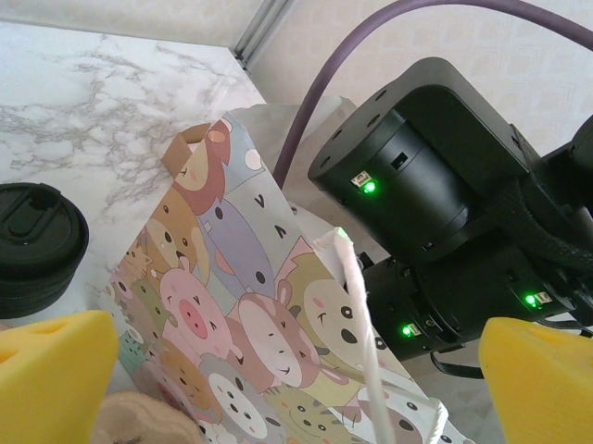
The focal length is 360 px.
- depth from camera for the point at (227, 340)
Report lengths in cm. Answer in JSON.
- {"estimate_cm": 20.3}
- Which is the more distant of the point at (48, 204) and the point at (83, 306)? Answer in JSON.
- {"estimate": "point at (83, 306)"}
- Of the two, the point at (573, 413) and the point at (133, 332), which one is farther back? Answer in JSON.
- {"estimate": "point at (133, 332)"}
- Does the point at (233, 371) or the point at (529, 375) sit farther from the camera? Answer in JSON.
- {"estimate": "point at (233, 371)"}
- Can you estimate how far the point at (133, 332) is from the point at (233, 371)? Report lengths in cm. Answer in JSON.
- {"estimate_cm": 10.8}
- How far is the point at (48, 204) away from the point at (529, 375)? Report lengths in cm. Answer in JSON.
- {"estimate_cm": 31.7}
